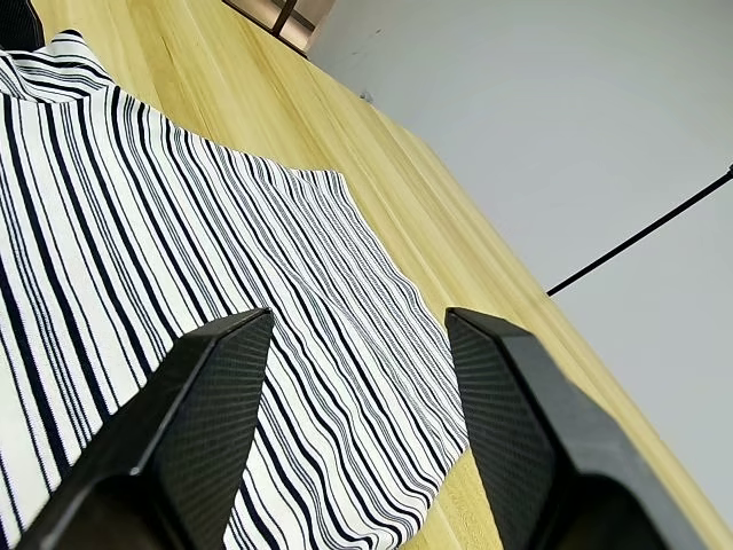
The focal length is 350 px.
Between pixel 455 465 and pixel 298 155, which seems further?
pixel 298 155

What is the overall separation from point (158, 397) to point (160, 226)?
18.2cm

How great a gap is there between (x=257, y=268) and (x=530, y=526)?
0.701 feet

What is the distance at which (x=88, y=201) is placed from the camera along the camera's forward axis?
0.188 meters

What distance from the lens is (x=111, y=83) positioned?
0.251 m

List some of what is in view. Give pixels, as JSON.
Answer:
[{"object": "plain pale wall", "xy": [550, 116]}, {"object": "thin black cable", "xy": [640, 235]}]

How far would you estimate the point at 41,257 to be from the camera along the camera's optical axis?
153 mm

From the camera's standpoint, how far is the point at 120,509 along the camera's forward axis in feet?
0.173

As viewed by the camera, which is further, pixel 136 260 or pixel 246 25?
pixel 246 25

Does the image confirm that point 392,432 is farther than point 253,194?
No

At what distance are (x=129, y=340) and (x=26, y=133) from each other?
0.139 metres

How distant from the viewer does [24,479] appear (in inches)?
4.11

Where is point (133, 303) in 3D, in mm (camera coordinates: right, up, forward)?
(-110, -4, 166)

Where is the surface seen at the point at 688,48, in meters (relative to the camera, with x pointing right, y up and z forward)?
(0.906, 0.687, 0.942)

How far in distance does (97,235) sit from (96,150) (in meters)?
0.073

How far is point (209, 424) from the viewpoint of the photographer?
6.7cm

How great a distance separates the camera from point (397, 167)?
61.4 centimetres

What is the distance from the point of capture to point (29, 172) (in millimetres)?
175
